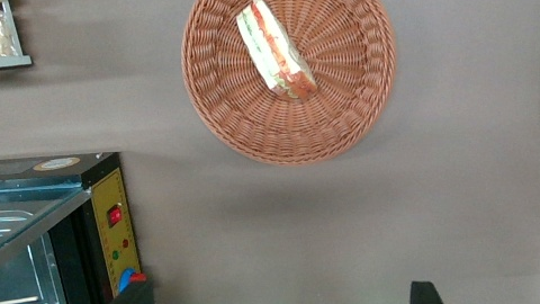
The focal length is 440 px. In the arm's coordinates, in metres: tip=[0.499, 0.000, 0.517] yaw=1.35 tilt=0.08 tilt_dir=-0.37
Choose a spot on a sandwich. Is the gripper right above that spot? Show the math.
Sandwich: pixel (276, 51)
Going straight down, the gripper lands at: (311, 102)
Offset right in the picture ≈ -0.041 m
Offset up in the picture ≈ 0.078 m
Picture right, in the arm's axes = (cos(yaw), sin(yaw)) = (cos(1.35), sin(1.35)) = (0.219, 0.976)
Picture up, in the arm's axes = (-sin(yaw), cos(yaw)) = (-0.976, 0.219)
Move = offset right × picture right + offset up × picture up = -0.041 × (0.219, 0.976) + 0.078 × (-0.976, 0.219) = (-0.085, -0.023) m
New position = tip + move = (0.499, 0.000) + (-0.085, -0.023) = (0.414, -0.023) m
Distance to move = √((-0.085)² + (-0.023)²) = 0.088 m
Lined up (within 0.02 m)? 0.088 ≥ 0.02, so no
